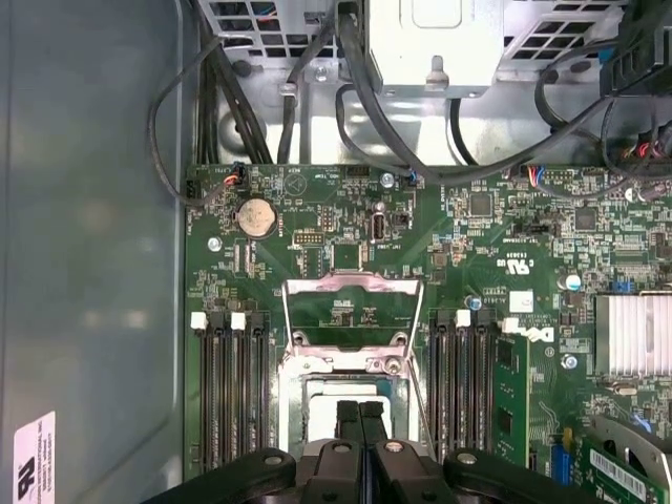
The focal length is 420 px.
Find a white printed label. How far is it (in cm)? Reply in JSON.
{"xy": [36, 438], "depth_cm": 11.7}
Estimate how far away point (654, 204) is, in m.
0.228
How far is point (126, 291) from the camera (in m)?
0.167
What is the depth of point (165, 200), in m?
0.208
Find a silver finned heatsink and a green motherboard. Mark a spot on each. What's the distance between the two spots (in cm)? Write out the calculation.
Silver finned heatsink: pixel (633, 324), depth ≈ 21.5 cm
Green motherboard: pixel (511, 263), depth ≈ 22.8 cm
Offset in the image plane ≈ 6.7 cm
Depth offset = 22.8 - 21.5 = 1.3 cm
Straight-line distance = √(offset in the image plane² + depth offset²) = √(6.7² + 1.3²) = 6.8 cm
